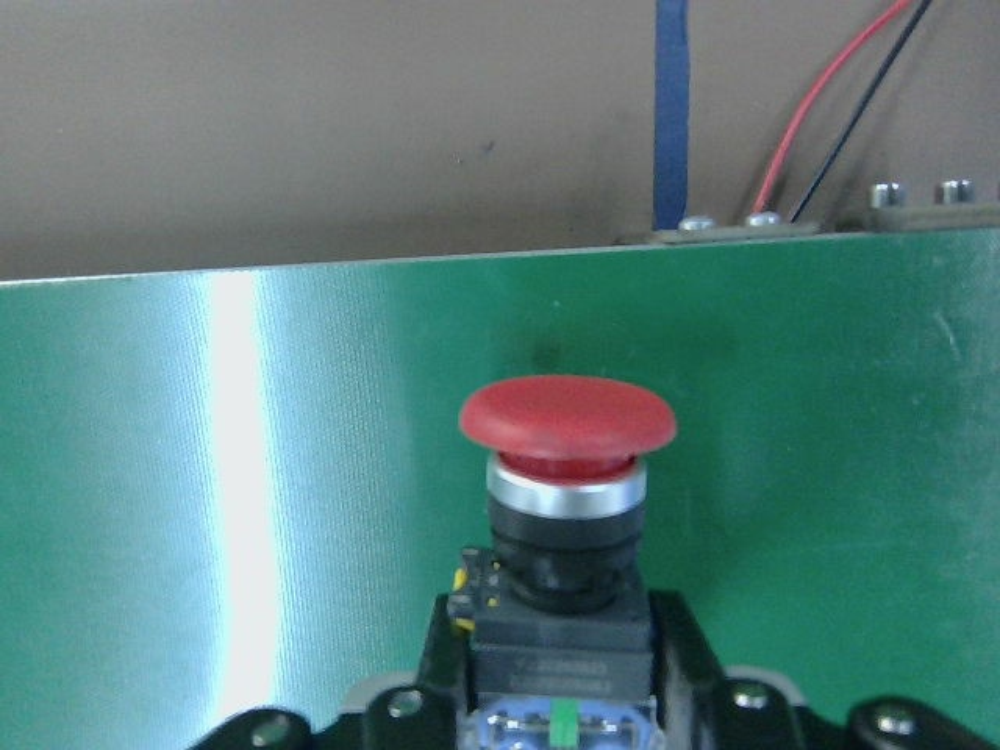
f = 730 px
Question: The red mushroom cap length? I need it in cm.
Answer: approx. 4.1 cm

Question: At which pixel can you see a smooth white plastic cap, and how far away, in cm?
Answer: not in frame

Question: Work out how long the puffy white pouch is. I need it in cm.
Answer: not in view

